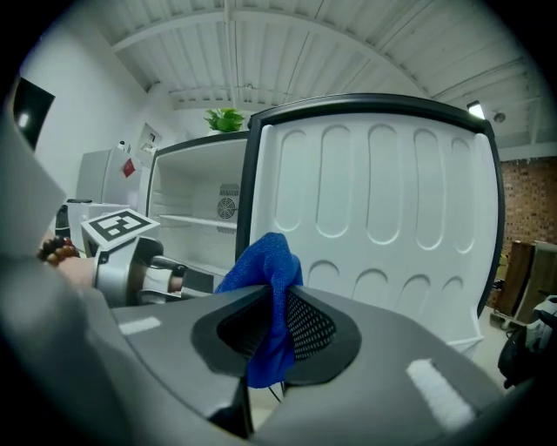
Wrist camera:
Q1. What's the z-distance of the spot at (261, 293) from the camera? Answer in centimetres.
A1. 8.8 cm

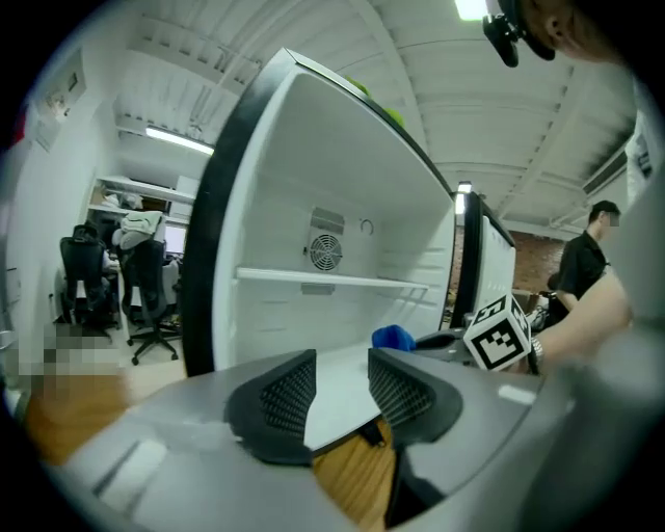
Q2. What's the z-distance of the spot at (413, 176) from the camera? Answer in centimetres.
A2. 23.2 cm

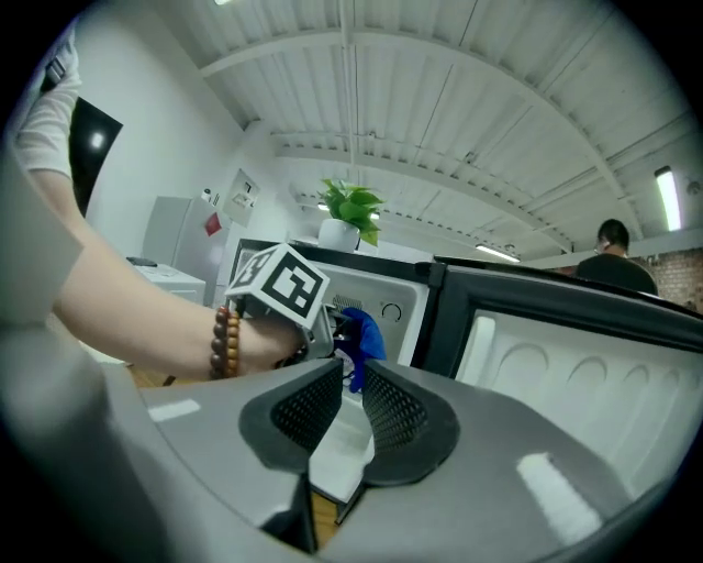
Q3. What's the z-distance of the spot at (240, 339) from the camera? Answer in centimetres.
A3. 12.0 cm

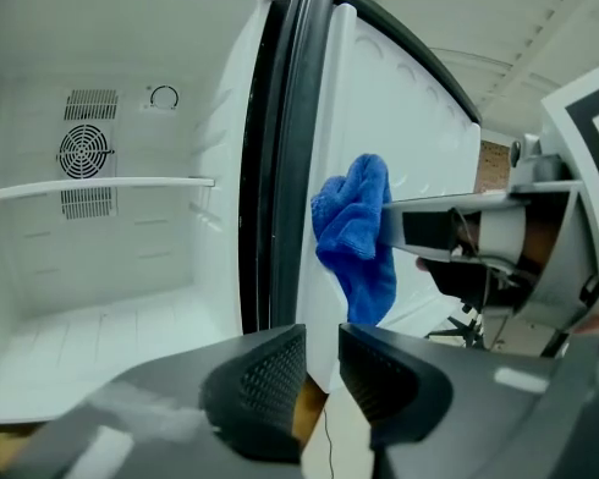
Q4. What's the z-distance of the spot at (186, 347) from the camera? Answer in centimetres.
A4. 21.5 cm

